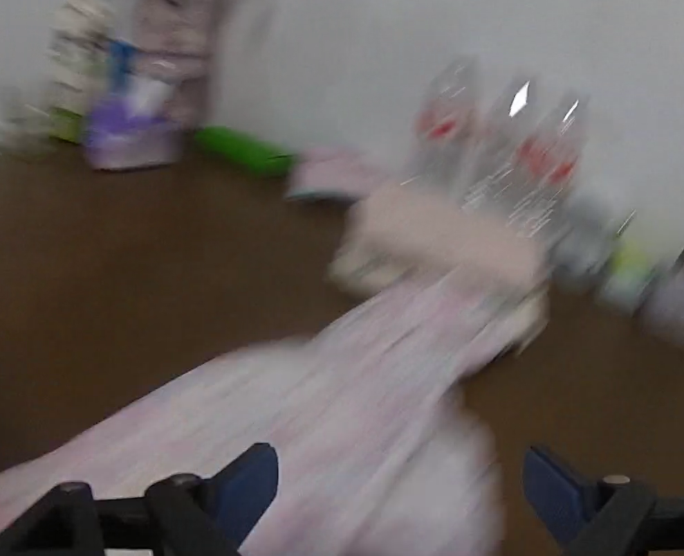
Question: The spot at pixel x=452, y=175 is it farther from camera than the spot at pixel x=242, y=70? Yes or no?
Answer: No

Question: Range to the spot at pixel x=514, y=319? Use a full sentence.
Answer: The spot at pixel x=514, y=319 lies at roughly 0.426 m from the camera.

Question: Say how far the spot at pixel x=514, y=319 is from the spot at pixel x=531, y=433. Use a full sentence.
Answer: The vector from the spot at pixel x=514, y=319 to the spot at pixel x=531, y=433 has a length of 0.107 m.

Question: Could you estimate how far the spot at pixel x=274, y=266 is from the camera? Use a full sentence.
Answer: The z-distance from the camera to the spot at pixel x=274, y=266 is 0.503 m.

